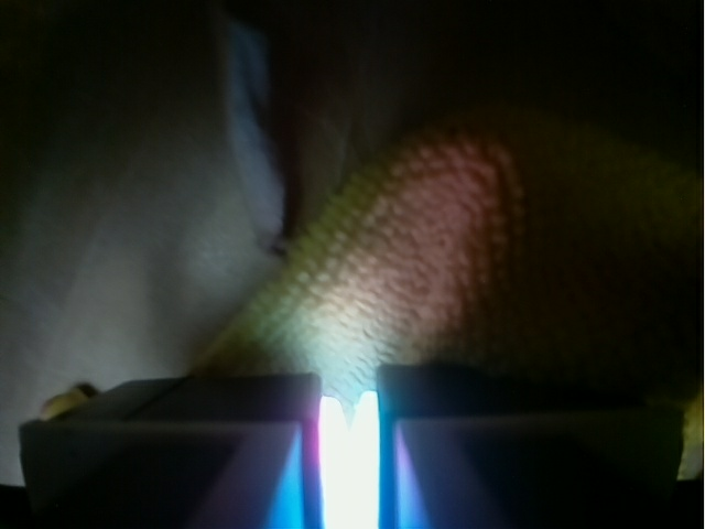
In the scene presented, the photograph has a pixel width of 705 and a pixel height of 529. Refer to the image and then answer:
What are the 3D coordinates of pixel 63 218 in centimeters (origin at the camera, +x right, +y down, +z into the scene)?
(-4.9, -0.9, 6.3)

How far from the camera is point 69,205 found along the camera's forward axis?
0.205 ft

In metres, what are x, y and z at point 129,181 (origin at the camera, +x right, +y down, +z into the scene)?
(-0.035, -0.015, 0.061)

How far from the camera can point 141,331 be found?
0.066 meters

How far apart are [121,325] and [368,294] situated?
46mm

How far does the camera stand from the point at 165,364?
0.219 feet

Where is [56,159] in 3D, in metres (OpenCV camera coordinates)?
(-0.049, -0.020, 0.061)

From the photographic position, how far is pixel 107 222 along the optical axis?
62 millimetres

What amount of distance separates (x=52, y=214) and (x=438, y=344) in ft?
0.237

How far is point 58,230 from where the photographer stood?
0.208 ft

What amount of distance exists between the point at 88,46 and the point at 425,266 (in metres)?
0.067

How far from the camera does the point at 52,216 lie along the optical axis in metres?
0.063

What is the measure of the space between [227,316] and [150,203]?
23mm

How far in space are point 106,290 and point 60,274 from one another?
0.033 feet

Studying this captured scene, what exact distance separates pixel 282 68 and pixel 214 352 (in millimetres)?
49

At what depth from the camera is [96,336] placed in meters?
0.068

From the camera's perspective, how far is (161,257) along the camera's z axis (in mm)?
63

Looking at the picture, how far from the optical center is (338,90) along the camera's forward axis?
0.179ft
